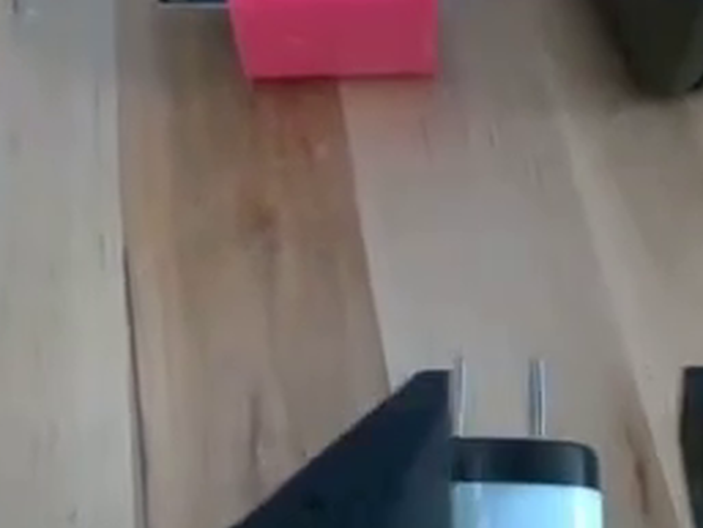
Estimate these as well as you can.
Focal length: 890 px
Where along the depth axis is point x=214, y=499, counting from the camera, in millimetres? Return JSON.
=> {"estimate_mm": 152}
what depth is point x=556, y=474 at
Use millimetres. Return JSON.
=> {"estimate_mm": 118}
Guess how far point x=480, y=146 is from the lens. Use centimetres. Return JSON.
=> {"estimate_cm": 18.1}
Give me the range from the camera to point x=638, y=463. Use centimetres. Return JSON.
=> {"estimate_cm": 15.0}
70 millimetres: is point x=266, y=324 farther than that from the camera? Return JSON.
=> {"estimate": true}
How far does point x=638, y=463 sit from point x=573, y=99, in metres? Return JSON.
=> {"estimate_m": 0.079}
